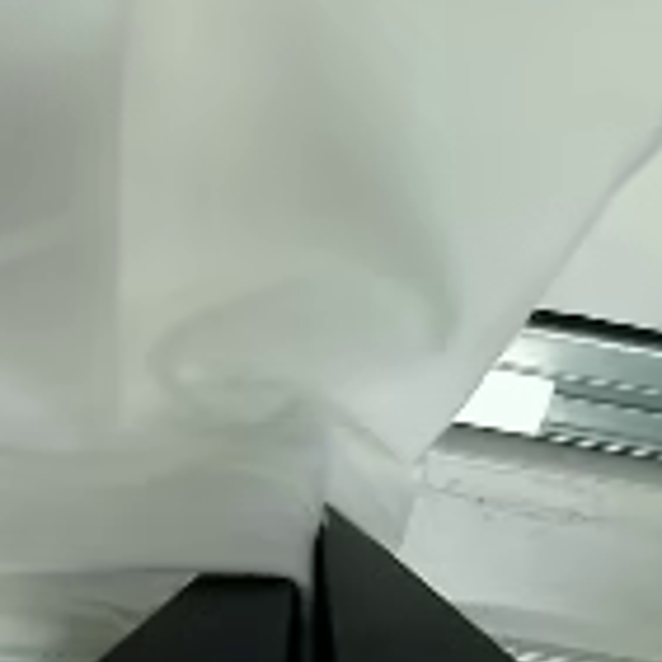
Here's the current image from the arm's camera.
[INFO] pixel (622, 260) z distance from camera: 31.2 cm.
[INFO] dist pixel (448, 537) to pixel (565, 321): 8.8 cm.
[INFO] pixel (565, 321) distance from lens: 33.8 cm.
[INFO] lens-to-pixel (537, 345) distance: 34.1 cm.
